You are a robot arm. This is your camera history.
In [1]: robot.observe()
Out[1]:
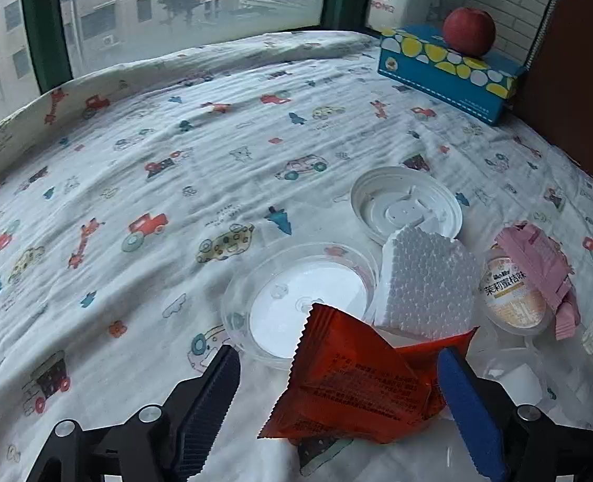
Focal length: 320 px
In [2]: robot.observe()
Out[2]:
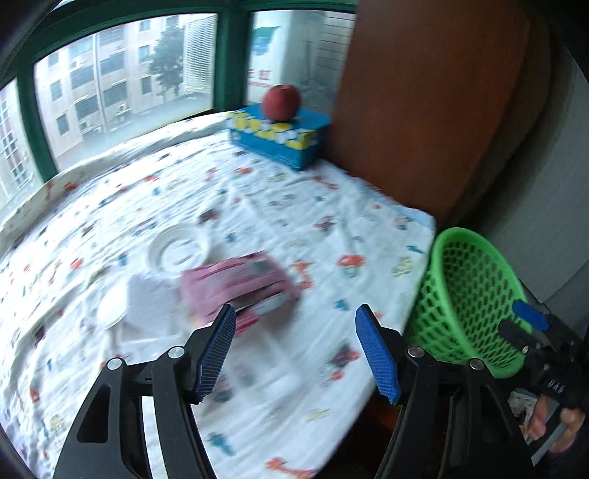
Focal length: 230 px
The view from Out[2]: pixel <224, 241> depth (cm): 32
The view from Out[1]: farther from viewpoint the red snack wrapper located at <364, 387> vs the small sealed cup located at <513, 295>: small sealed cup
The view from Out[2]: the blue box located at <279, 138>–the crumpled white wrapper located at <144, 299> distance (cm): 37
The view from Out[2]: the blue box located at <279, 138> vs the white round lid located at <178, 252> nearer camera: white round lid
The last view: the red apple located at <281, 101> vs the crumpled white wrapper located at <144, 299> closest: crumpled white wrapper
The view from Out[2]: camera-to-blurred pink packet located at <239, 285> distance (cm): 22
